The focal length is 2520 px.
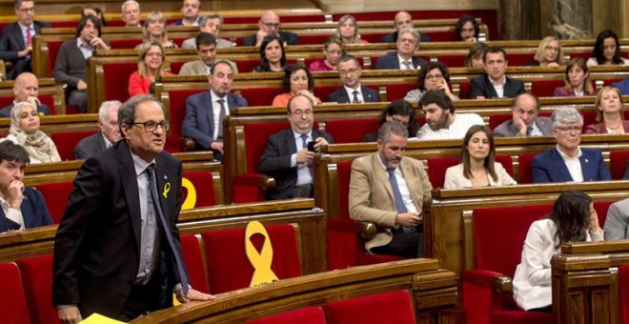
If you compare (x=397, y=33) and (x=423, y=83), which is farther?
(x=397, y=33)

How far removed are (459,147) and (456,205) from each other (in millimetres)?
1820

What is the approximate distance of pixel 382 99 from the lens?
12859 mm

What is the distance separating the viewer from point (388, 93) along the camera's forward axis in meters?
12.9

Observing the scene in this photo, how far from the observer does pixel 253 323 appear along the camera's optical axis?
506 centimetres

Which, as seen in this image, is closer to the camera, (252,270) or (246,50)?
(252,270)

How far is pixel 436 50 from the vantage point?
1485 cm

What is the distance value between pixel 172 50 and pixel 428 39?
9.64 ft

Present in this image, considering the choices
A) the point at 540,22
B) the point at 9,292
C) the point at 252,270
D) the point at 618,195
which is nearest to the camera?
the point at 9,292

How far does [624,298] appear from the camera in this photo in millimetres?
6805

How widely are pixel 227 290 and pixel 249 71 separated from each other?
700cm

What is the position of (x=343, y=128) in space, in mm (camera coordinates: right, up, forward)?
(130, 151, 11234)

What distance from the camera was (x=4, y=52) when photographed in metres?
14.7

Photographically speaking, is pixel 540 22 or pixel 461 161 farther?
pixel 540 22

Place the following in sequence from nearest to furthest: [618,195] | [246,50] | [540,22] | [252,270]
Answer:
[252,270] < [618,195] < [246,50] < [540,22]

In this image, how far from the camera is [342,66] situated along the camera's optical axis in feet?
40.6

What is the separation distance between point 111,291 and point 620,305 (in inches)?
69.3

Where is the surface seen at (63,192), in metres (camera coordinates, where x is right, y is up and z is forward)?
(-0.85, -0.10, 8.57)

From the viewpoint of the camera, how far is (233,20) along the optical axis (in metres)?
17.8

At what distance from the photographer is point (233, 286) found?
7.05 meters

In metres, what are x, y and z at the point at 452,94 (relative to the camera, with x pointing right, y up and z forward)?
(0.70, 0.34, 12.84)

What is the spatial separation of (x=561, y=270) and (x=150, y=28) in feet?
25.3

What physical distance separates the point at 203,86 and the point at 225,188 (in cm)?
133
